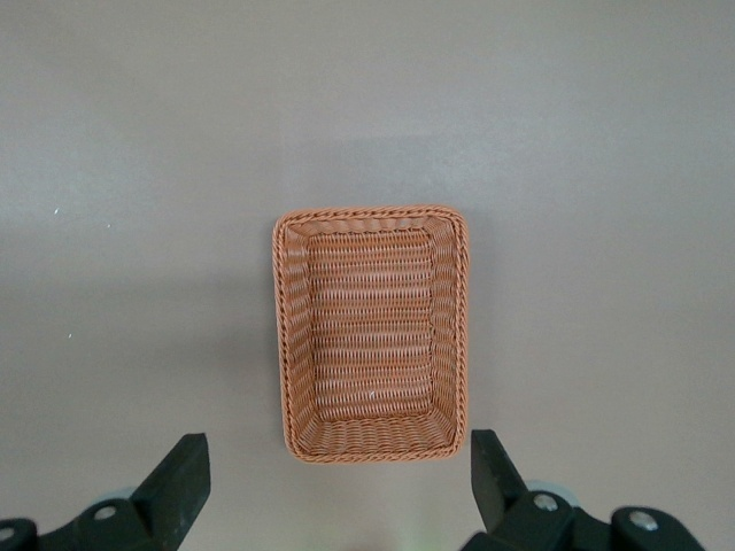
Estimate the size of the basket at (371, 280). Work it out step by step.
Physical size ≈ 34.3 cm
Edge pixels: (369, 208), (378, 461)
Size in pixels = √((378 − 369)² + (461 − 208)²) = 253 px
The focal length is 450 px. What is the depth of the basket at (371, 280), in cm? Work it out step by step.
Distance from the camera = focal length × physical size ÷ size in pixels = 450 × 34.3 ÷ 253 = 61.0 cm
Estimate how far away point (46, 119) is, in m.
0.592
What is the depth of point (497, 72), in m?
0.580
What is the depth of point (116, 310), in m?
0.632
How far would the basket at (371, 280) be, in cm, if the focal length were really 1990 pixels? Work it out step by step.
Distance from the camera = focal length × physical size ÷ size in pixels = 1990 × 34.3 ÷ 253 = 269.8 cm
